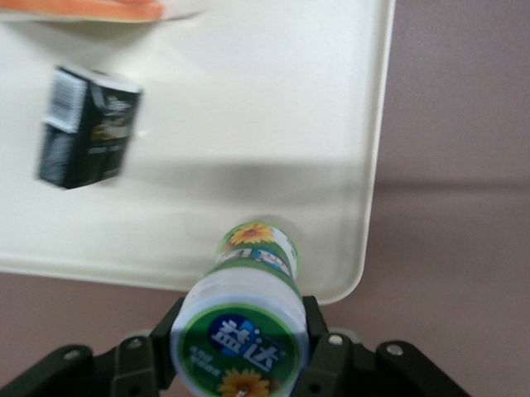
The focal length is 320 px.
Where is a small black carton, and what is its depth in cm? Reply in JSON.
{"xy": [87, 127], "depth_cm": 19.5}
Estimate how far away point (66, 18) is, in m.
0.17
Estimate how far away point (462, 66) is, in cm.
20.3
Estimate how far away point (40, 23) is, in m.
0.23
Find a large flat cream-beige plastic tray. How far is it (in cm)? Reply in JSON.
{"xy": [273, 124], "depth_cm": 22.8}
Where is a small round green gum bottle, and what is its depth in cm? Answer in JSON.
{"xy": [247, 322], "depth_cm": 11.6}
